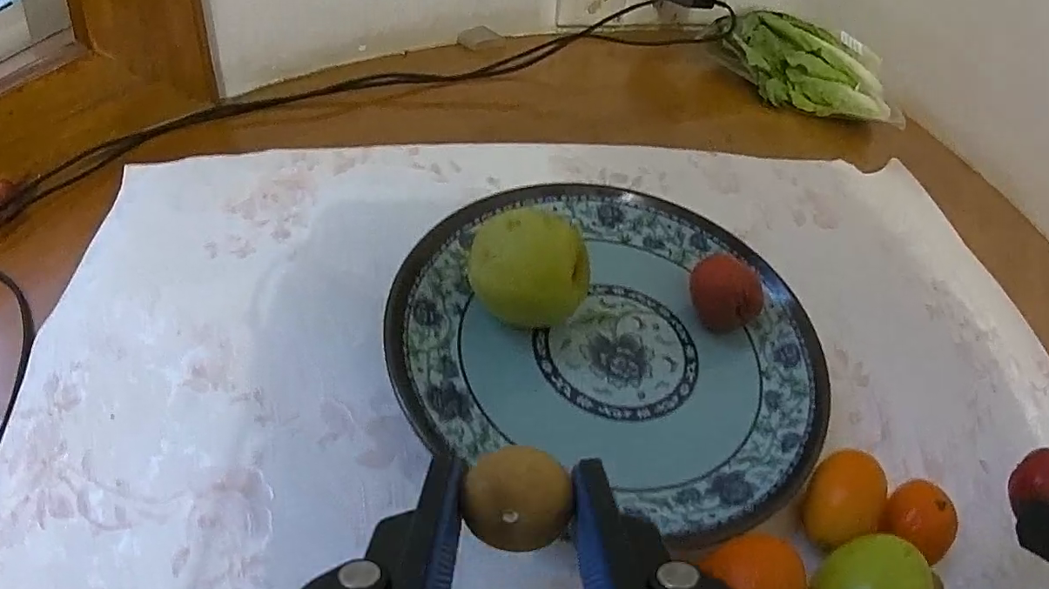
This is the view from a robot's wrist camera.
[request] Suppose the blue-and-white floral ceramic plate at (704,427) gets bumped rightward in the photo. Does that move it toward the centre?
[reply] No.
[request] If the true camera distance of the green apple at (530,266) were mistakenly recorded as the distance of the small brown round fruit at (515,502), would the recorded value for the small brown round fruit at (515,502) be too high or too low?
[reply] Too high.
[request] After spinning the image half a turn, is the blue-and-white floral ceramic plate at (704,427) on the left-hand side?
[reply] Yes.
